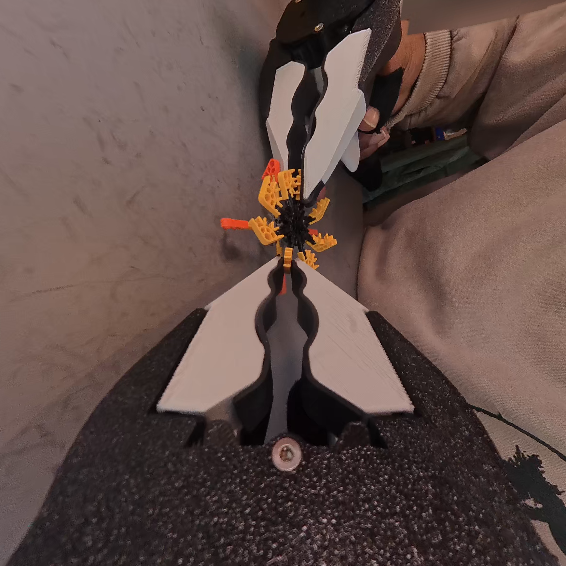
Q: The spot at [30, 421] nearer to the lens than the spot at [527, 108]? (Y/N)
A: Y
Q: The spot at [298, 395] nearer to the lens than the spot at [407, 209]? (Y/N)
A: Y
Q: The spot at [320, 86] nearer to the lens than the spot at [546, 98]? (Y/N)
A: Y
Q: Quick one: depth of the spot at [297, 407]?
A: 171 mm
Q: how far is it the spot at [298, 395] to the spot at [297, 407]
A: 8 mm
